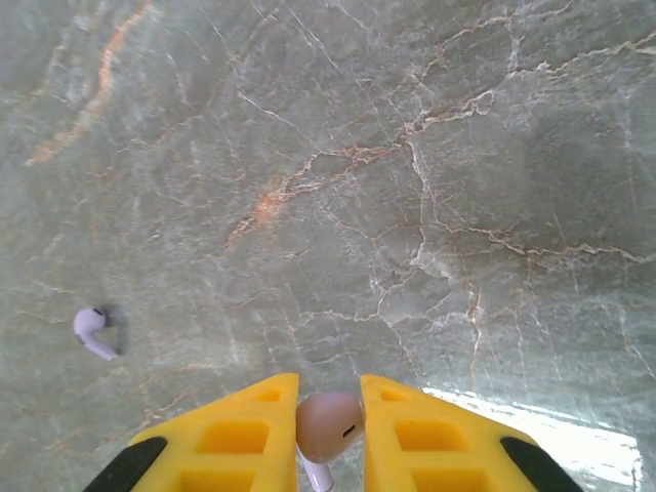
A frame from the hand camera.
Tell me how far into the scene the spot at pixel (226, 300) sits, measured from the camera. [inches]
7.0 inches
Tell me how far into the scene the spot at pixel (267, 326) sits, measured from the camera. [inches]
6.7 inches
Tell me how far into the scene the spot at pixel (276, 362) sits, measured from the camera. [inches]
6.7 inches
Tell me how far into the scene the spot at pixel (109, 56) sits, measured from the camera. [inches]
7.4 inches
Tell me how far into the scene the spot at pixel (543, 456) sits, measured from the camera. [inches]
2.3 inches
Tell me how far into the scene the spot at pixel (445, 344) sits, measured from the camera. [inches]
5.2 inches
